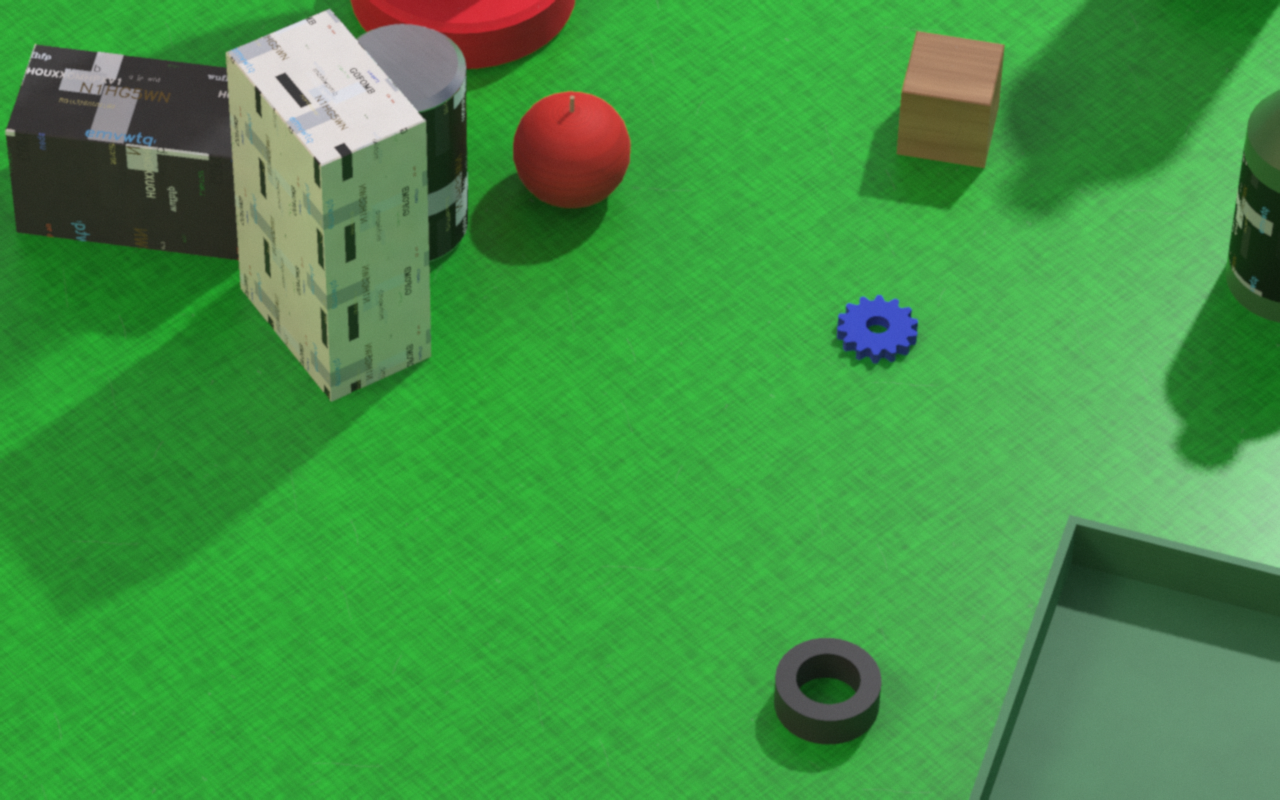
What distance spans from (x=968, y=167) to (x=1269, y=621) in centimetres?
34.9

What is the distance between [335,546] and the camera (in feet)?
8.303

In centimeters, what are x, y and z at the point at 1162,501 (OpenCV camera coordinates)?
(26.8, 5.2, 256.0)

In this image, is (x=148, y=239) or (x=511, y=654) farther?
(x=148, y=239)

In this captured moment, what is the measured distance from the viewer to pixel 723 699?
246.8 centimetres

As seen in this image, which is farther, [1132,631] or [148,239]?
[148,239]

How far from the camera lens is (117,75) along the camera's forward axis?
2645mm

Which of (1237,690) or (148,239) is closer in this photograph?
(1237,690)

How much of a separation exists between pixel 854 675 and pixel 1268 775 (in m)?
0.208

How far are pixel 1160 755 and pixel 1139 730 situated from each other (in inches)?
0.71

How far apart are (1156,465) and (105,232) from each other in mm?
571

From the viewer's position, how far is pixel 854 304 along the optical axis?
8.659ft

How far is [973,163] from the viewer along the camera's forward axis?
2717mm

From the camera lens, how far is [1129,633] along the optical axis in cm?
249.7

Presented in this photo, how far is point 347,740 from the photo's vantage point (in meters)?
2.448

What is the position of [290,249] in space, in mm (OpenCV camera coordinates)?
(-179, -77, 2555)

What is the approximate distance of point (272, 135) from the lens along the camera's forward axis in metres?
2.510
